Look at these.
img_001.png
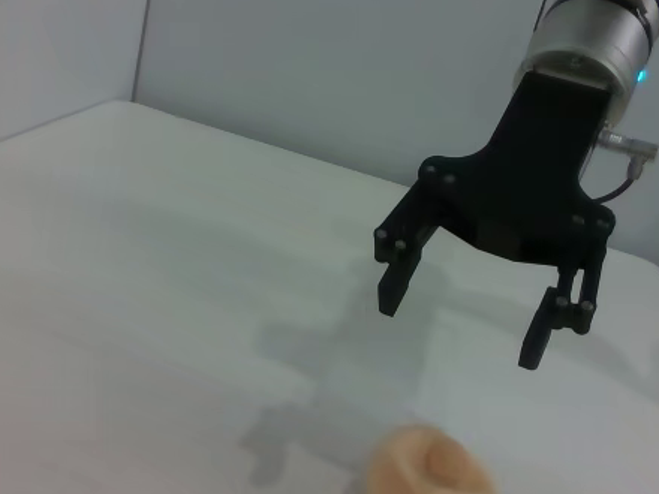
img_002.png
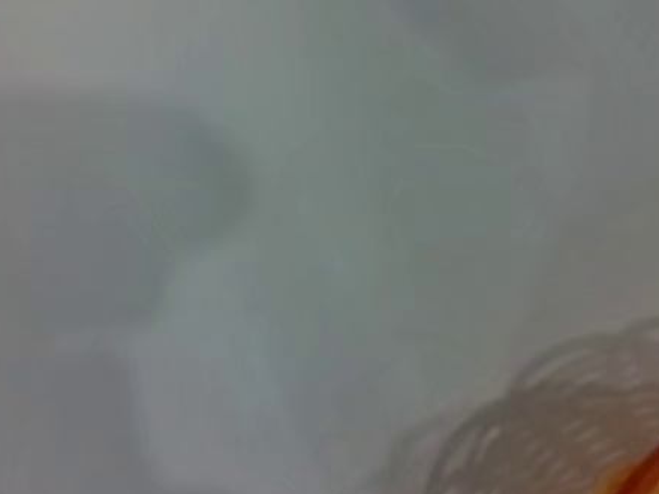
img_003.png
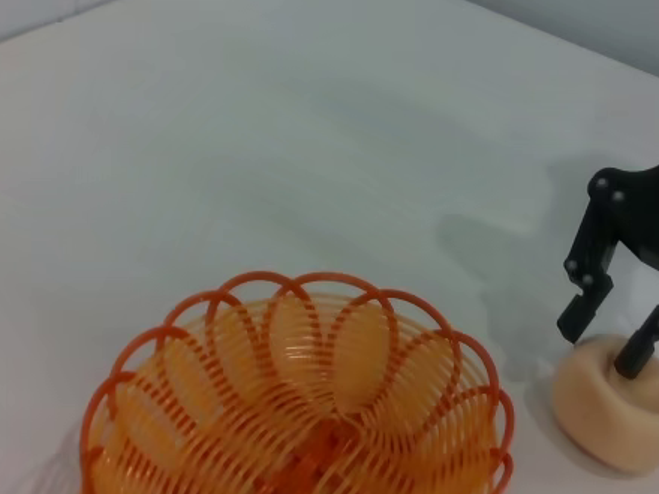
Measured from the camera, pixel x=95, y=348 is 37.8 cm away.
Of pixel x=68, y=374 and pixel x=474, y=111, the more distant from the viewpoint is pixel x=474, y=111.
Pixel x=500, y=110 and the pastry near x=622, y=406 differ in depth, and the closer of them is the pastry near x=622, y=406.
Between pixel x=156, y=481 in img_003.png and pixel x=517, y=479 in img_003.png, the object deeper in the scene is pixel x=517, y=479 in img_003.png.
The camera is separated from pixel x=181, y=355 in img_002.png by 19.4 cm.
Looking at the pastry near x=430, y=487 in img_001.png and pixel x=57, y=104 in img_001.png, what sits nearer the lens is the pastry near x=430, y=487 in img_001.png.
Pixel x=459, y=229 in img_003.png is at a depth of 53.7 cm.
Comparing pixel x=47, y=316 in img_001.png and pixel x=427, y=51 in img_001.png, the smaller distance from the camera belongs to pixel x=47, y=316 in img_001.png.
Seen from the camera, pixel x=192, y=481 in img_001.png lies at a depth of 42.9 cm.
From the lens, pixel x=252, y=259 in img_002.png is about 20.3 cm away.
